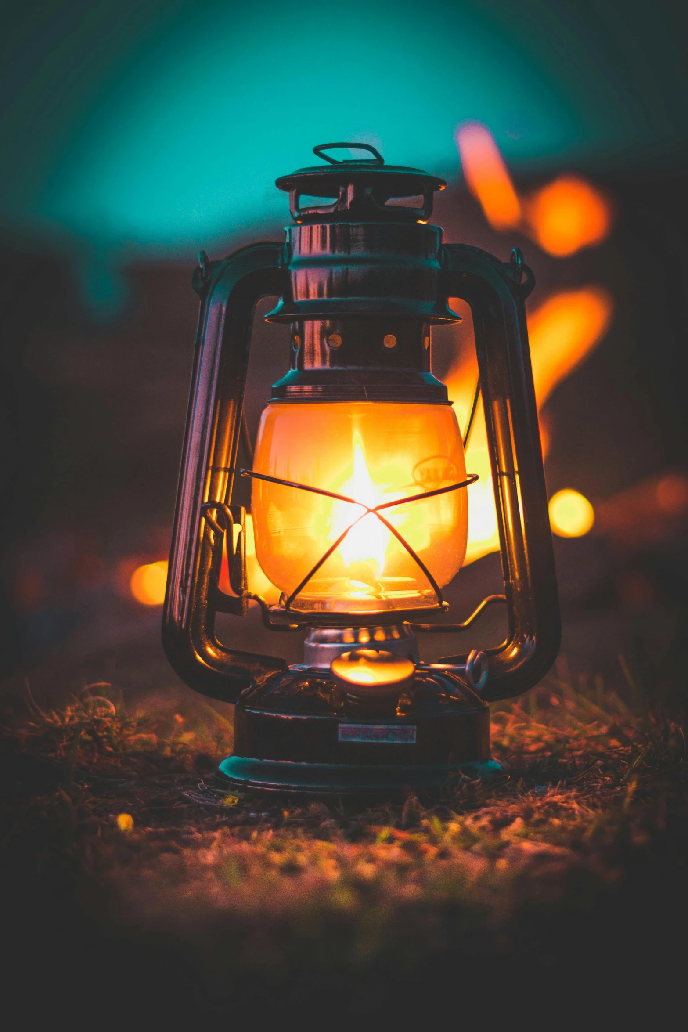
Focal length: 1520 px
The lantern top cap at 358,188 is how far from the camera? 59 centimetres.
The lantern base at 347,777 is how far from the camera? 57 centimetres.
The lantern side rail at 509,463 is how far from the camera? 62 centimetres.
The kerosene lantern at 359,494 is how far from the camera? 61 centimetres.
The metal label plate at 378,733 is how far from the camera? 58 centimetres.
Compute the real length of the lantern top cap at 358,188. 7 centimetres.
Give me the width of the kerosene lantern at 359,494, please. 15 centimetres.
